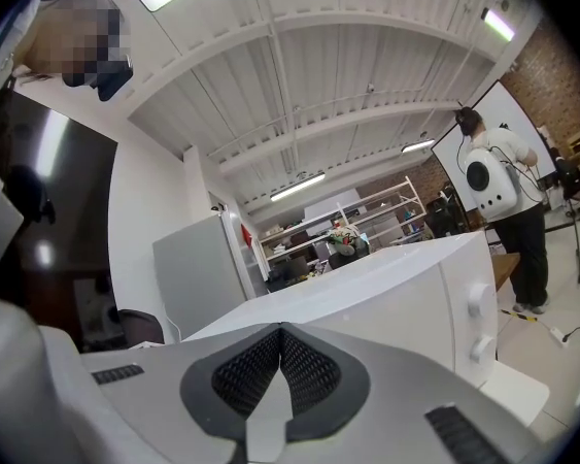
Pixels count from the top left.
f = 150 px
* **point-to-point distance pixel (384,162)–pixel (230,212) (m):** 4.68
* **range pixel (297,165) to pixel (218,139) (m):** 1.45
* **pixel (230,212) observed depth (m):** 0.86
